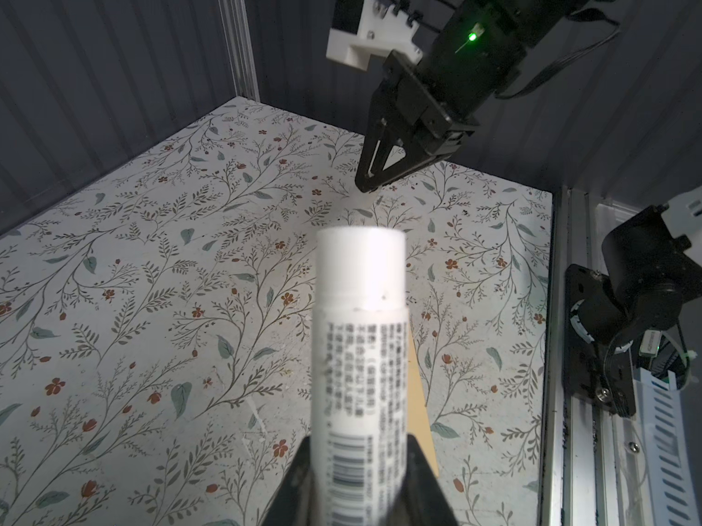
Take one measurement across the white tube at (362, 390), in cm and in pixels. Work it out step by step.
Real span ≈ 2.0 cm
Edge pixels: (312, 389), (406, 391)
Span in the image = √((406 - 312)² + (391 - 389)²) = 94 px
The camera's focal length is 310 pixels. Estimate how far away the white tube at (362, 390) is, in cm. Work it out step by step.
Distance from the camera = focal length × real span / span in the image = 310 × 2.0 / 94 = 6.6 cm
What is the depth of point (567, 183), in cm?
58.7
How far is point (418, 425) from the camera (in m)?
0.312
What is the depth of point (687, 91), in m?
0.445
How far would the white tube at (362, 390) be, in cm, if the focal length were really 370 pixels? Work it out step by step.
Distance from the camera = focal length × real span / span in the image = 370 × 2.0 / 94 = 7.9 cm
